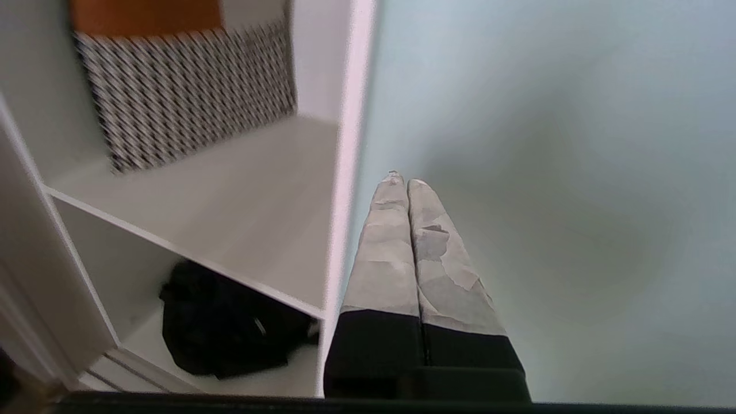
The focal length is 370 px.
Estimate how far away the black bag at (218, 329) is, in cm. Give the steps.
True span ≈ 31.3 cm
Edge pixels: (164, 304), (287, 361)
Span in pixels = √((287 − 164)² + (361 − 304)²) = 136 px
Distance from the camera = focal length × true span / span in pixels = 370 × 31.3 / 136 = 85.2 cm
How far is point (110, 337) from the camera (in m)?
0.805
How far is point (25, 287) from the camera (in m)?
0.604
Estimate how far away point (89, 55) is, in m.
0.489
